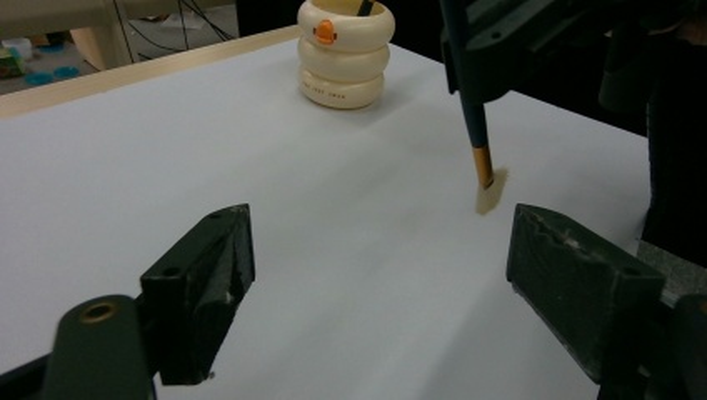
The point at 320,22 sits 351 millimetres from the camera.
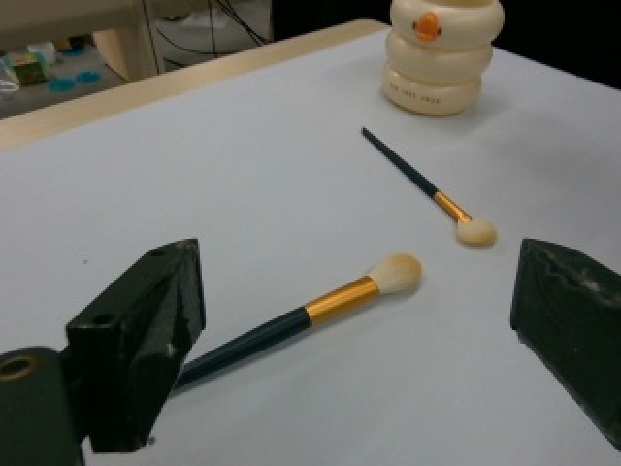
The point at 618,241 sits 300 millimetres from the camera.
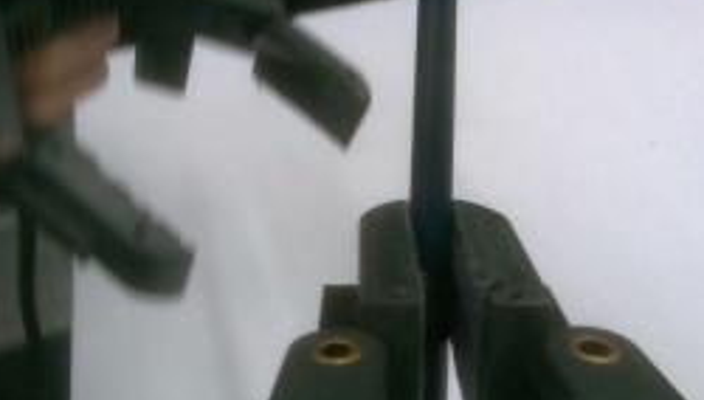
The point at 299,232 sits 329 millimetres from the camera.
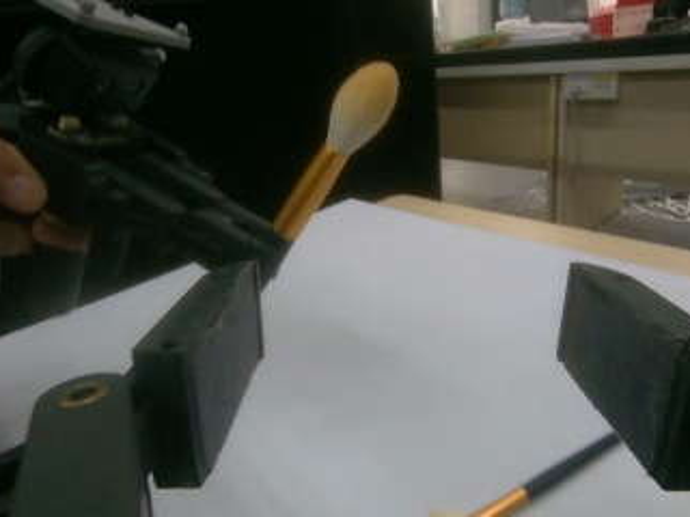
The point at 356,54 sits 1457 millimetres from the camera.
